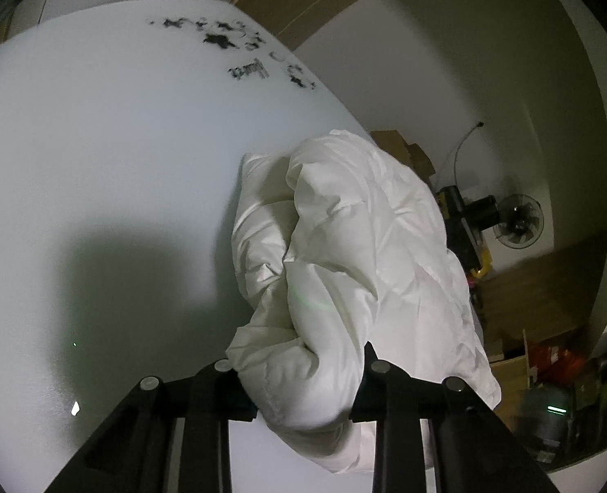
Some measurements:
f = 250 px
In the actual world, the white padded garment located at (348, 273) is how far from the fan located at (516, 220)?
76.3 inches
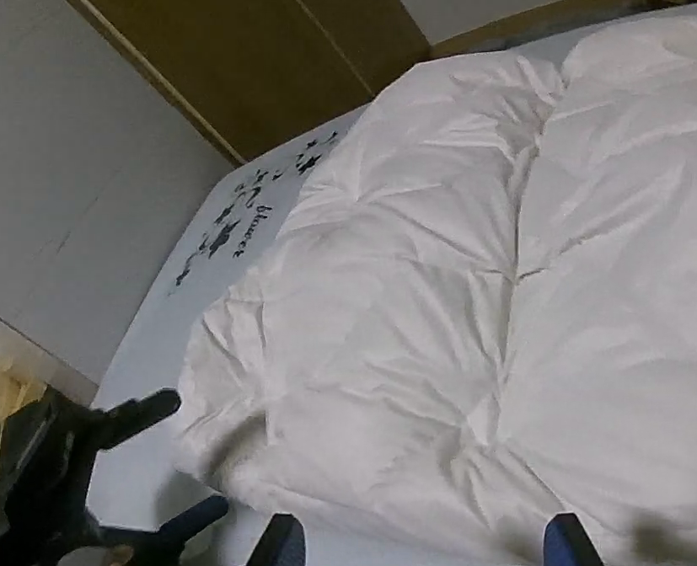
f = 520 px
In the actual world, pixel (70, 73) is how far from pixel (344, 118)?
19.3 inches
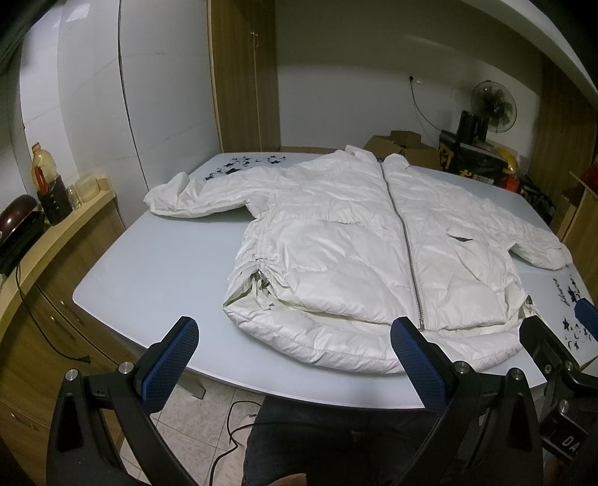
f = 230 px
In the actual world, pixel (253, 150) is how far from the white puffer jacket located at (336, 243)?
50.8 inches
